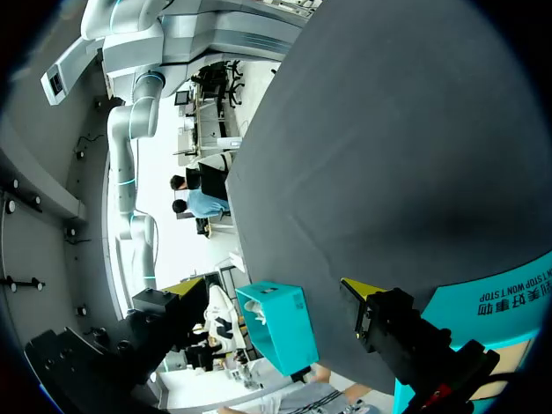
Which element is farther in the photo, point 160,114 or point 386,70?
point 160,114

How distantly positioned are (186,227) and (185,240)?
23.8 centimetres

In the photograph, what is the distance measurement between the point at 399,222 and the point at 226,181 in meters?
1.098

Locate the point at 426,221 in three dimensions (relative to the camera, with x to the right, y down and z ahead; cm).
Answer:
(22.2, 2.0, 20.7)

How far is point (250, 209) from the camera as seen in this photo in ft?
2.800

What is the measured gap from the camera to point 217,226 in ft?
9.102

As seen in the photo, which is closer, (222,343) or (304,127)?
(304,127)

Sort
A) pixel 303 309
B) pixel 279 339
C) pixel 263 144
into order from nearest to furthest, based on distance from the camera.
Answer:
pixel 279 339 → pixel 303 309 → pixel 263 144

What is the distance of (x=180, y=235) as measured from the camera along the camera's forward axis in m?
2.942

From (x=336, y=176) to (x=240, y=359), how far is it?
331.6 cm

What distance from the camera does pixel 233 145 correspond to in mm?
3154

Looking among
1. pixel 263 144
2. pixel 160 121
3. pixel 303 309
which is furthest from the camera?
pixel 160 121

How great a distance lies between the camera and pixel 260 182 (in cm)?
71.6

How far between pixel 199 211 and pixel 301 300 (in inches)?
80.14

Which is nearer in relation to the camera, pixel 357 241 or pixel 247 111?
pixel 357 241

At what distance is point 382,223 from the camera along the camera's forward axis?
0.927 ft

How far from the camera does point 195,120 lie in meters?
3.421

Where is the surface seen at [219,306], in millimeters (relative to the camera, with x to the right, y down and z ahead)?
(-185, 329, 531)

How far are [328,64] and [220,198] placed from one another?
6.247 feet

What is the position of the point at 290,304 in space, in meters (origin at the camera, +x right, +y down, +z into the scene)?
(0.043, 0.292, 0.505)

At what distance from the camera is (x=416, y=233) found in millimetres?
223

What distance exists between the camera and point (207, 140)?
11.367ft

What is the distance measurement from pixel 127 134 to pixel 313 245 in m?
0.675
